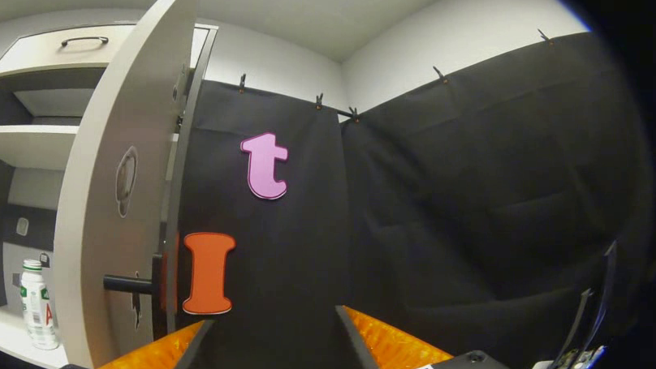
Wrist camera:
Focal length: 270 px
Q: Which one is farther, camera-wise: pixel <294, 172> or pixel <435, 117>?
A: Pixel <294, 172>
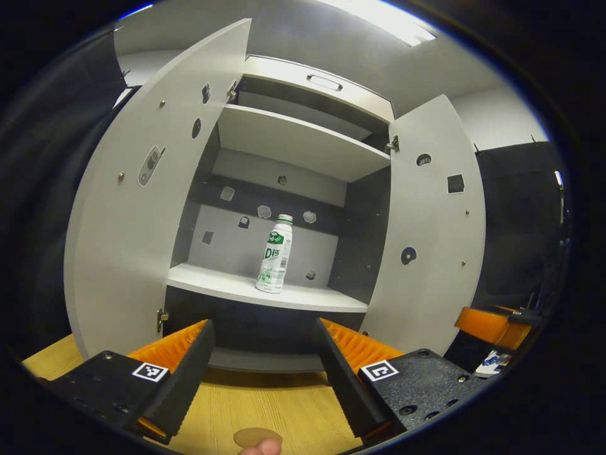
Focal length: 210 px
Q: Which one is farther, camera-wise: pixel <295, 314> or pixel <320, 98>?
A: Pixel <295, 314>
